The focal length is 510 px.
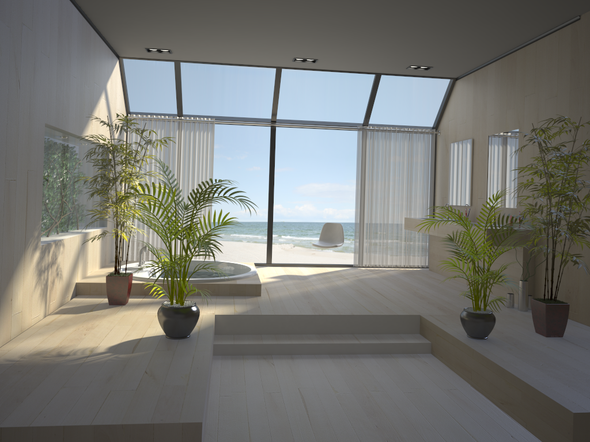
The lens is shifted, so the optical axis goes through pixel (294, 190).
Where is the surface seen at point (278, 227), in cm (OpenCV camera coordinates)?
(-57, 128, 1776)

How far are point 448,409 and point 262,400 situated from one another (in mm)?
1170

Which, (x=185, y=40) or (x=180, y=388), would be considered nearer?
(x=180, y=388)

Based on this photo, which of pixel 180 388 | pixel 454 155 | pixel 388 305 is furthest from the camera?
pixel 454 155

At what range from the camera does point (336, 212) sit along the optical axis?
700 inches

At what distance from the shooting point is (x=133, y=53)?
6.37 m

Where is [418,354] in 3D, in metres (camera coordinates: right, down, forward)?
(1.04, 1.39, 4.31)

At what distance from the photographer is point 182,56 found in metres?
6.43

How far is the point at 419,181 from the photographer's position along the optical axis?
761 cm

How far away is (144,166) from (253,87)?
1105 cm

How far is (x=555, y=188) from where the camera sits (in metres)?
3.88

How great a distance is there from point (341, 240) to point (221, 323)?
3071 mm

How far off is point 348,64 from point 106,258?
389 cm

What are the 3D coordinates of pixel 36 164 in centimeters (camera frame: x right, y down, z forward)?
(-197, -19, 388)

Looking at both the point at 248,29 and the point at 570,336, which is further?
the point at 248,29

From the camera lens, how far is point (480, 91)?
6.44 metres

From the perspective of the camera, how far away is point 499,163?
19.4 ft

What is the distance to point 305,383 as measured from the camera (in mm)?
3567

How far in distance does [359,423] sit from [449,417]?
0.57 metres

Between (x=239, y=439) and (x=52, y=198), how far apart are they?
2.76 m

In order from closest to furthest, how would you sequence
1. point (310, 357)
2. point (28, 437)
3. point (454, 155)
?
point (28, 437), point (310, 357), point (454, 155)

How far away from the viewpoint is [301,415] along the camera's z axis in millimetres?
3041
